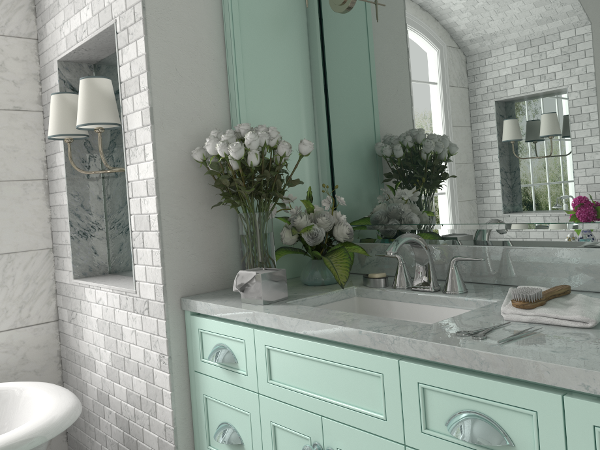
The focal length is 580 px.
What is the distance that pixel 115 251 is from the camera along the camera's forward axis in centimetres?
293

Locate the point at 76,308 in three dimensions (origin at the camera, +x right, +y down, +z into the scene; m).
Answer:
(-1.11, 0.41, 2.89)

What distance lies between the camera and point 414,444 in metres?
1.43

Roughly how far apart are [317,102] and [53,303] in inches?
69.5

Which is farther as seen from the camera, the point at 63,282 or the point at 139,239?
the point at 63,282

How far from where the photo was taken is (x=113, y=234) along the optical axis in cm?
293

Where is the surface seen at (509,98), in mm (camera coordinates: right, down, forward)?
(700, -421, 1906)

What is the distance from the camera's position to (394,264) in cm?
234

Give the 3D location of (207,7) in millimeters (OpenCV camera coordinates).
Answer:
(-379, -886, 2309)

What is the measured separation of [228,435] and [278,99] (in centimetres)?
135

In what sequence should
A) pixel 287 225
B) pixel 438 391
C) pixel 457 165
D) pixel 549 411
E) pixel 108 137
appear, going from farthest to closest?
1. pixel 108 137
2. pixel 287 225
3. pixel 457 165
4. pixel 438 391
5. pixel 549 411

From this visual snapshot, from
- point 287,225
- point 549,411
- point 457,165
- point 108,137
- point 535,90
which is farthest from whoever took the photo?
point 108,137

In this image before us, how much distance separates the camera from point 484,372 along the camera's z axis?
1.31 metres

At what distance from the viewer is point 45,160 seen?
3.06 metres

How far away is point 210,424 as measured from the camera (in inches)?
85.2

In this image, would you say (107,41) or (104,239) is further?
(104,239)

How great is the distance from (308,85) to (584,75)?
47.6 inches

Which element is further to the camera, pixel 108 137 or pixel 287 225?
pixel 108 137

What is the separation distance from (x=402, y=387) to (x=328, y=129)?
4.61 ft

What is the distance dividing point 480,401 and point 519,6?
4.19ft

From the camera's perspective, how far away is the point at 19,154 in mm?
2976

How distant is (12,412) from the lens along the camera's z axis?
99.4 inches

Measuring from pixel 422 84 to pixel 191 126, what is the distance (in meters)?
0.91
